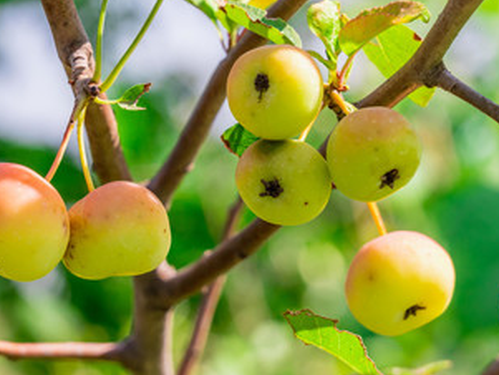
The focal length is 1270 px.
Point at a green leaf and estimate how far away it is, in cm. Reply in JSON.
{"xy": [332, 340], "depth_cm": 37.4}
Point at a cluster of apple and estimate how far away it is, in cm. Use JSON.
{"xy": [353, 168], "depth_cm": 37.9}
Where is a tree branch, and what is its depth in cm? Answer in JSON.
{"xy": [489, 112], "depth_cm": 37.3}
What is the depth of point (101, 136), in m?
0.441
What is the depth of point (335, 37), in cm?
40.4
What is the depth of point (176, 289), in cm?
47.7
